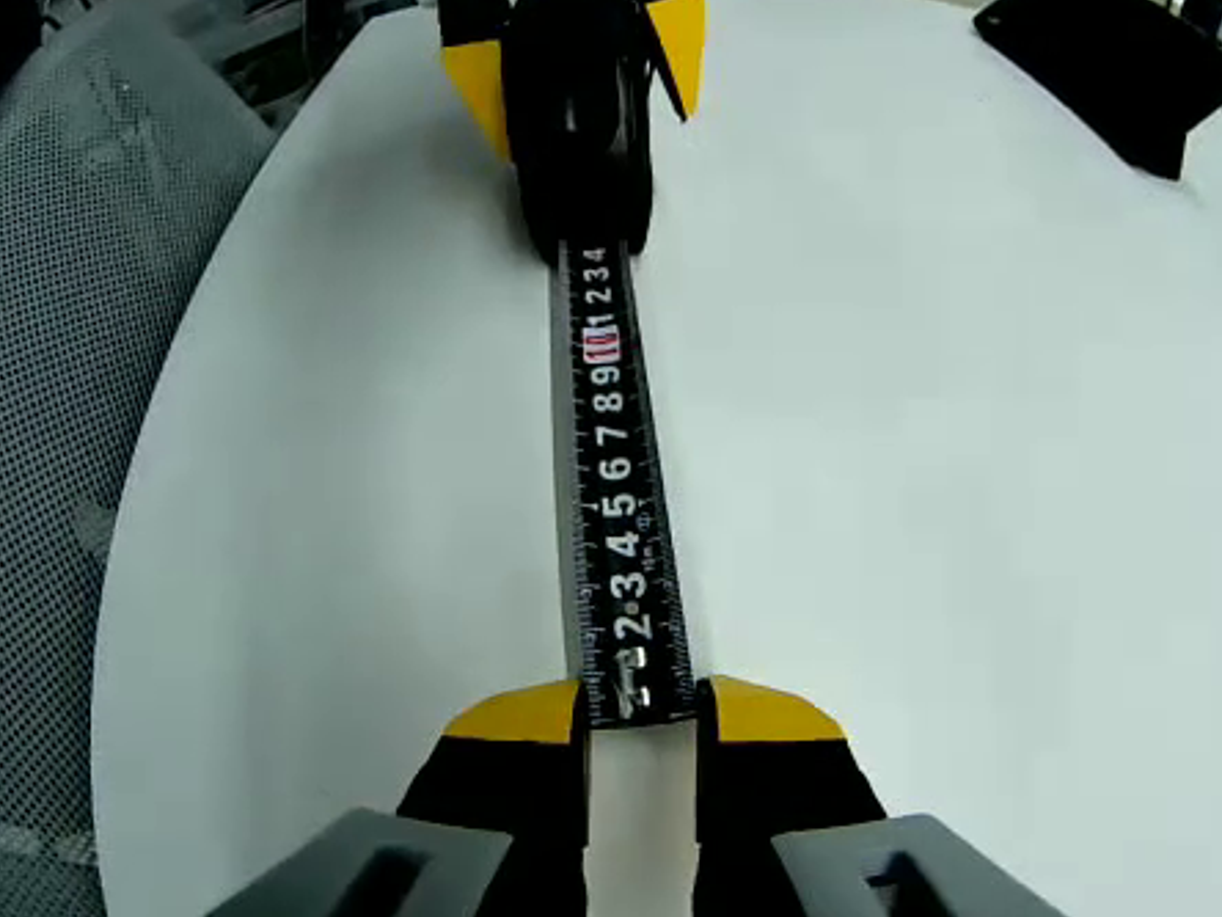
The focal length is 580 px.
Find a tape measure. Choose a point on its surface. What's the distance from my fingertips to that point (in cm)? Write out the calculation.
Where the fingertips would meet: pixel (662, 658), depth ≈ 12.5 cm
Tape measure: pixel (634, 665), depth ≈ 11.8 cm
Forward = object depth − fingertip depth = 11.8 − 12.5 = -0.7 cm
Right of the fingertips ≈ -0.6 cm
Down from the fingertips ≈ -0.2 cm
Distance = √(forward² + right² + down²) = √((-0.7)² + (-0.6)² + (-0.2)²) = 0.9 cm
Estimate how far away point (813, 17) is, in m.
0.358
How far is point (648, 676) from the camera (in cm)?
11.6
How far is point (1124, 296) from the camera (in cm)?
20.0
